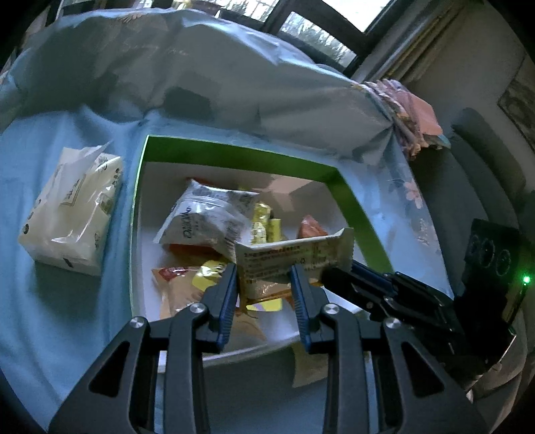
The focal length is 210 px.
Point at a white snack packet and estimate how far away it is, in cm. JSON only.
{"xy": [214, 217], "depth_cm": 16.2}
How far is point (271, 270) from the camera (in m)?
0.12
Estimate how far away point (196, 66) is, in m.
0.30
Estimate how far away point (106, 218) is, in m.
0.15
